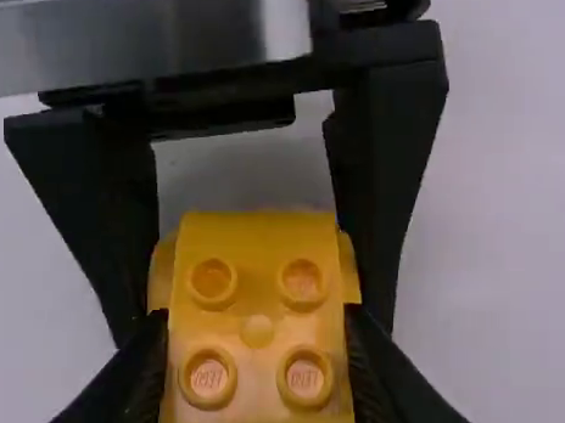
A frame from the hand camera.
How much should the hand move in the plane normal to the approach direction to point right at the yellow block at pixel [255, 287]? No need to be exact. The move is 1 millimeter left and 11 millimeters up.
Find the depth of the yellow block at pixel [255, 287]. No need to be exact. Roughly 91 millimeters from the viewpoint.
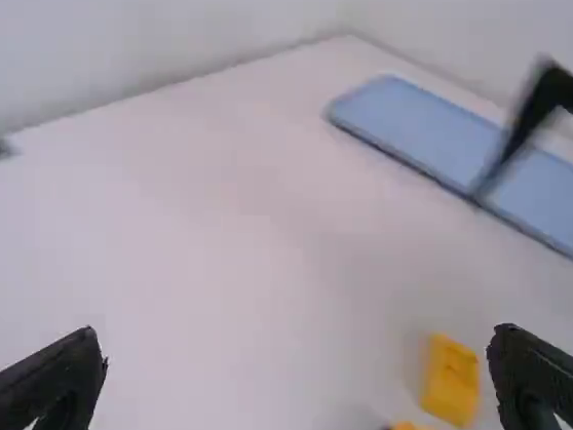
How much should the hand move in the plane normal to the approach direction to point right at the orange-yellow block at pixel [449, 398]? No need to be exact. The move is 103 millimeters right and 164 millimeters down.
Find the depth of the orange-yellow block at pixel [449, 398]. No need to be exact. Roughly 268 millimeters from the viewpoint.
